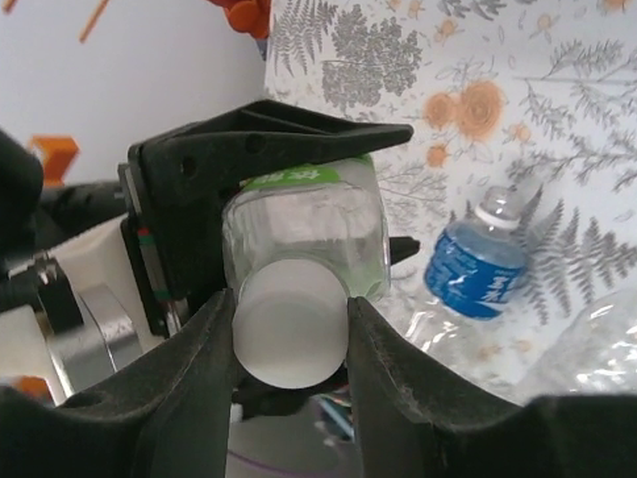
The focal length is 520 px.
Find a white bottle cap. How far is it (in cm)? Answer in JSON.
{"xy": [290, 320], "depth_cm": 13.3}
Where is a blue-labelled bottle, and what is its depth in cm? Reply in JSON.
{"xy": [474, 269], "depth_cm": 35.9}
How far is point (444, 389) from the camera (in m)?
0.079
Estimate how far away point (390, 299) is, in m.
0.524
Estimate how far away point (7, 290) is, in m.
0.143
